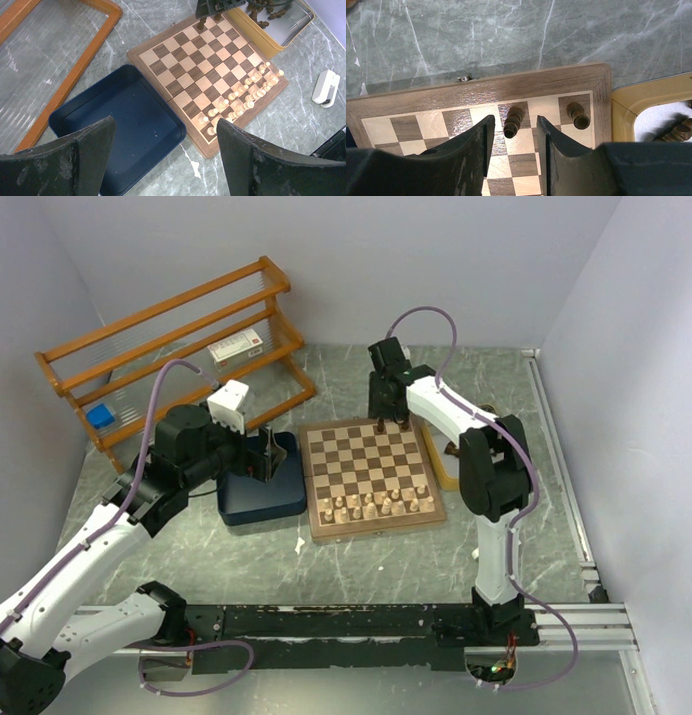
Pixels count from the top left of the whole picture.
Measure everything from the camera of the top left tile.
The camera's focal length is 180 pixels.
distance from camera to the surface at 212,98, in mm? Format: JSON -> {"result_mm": 392}
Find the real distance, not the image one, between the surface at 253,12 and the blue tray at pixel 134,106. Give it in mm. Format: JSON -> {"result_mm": 426}
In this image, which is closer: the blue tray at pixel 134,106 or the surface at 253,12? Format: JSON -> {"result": "blue tray at pixel 134,106"}
